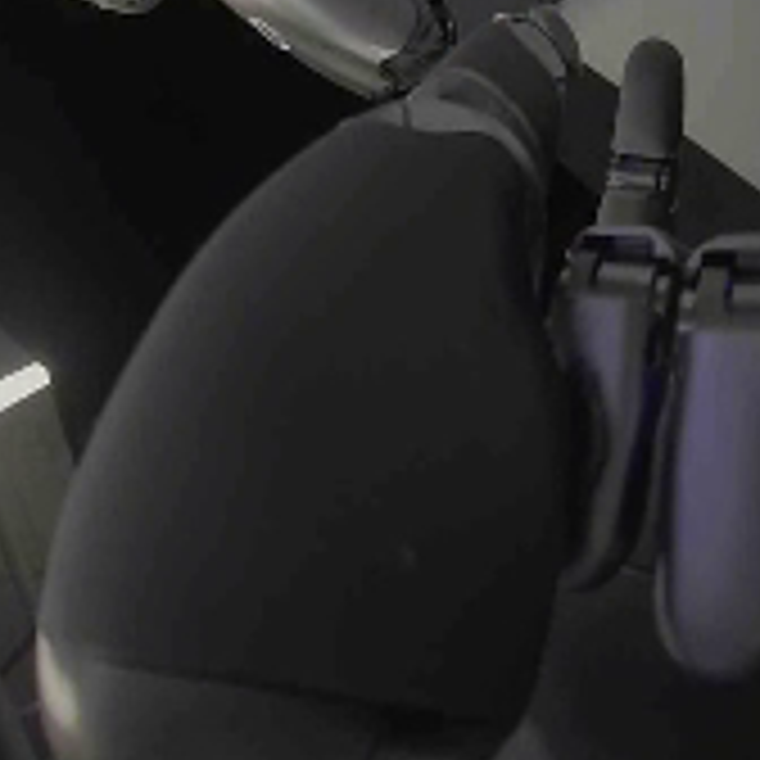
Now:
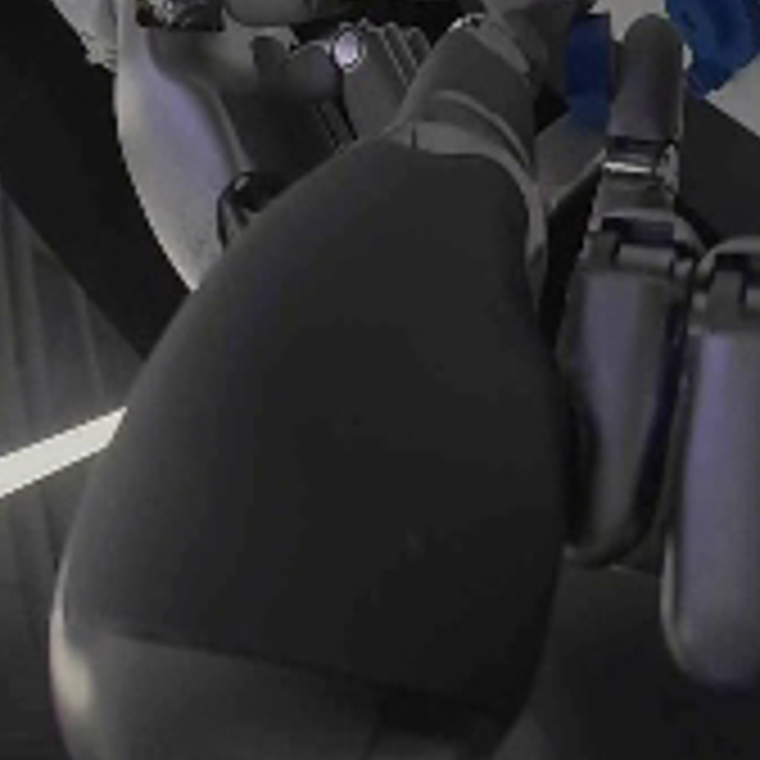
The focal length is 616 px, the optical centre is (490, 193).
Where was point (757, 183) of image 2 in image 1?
[580, 105]
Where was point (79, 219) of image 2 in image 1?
out of view
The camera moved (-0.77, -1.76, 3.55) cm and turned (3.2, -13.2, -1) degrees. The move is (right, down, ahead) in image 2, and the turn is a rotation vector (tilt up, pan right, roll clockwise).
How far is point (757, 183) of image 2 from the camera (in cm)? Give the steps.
Same point in image 1: (580, 105)
Lens distortion: too large to triangulate
Depth ≈ 34.5 cm
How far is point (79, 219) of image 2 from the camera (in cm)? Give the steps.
Same point in image 1: out of view, so can't triangulate
Depth ≈ 99.4 cm
